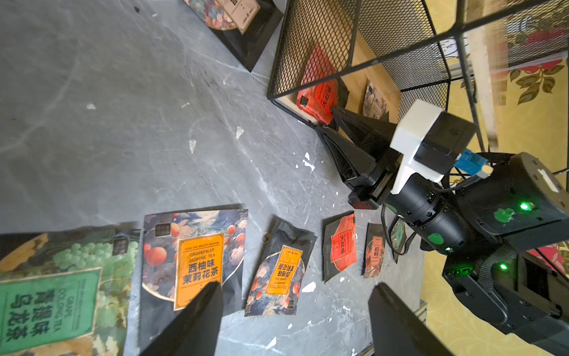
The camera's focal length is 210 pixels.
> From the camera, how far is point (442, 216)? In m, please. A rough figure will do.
Roughly 0.20 m from the viewpoint.
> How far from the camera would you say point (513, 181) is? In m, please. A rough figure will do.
I'd say 0.16 m.
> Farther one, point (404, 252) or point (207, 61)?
Point (404, 252) is the more distant one.
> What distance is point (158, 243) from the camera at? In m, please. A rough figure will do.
0.16 m or so.
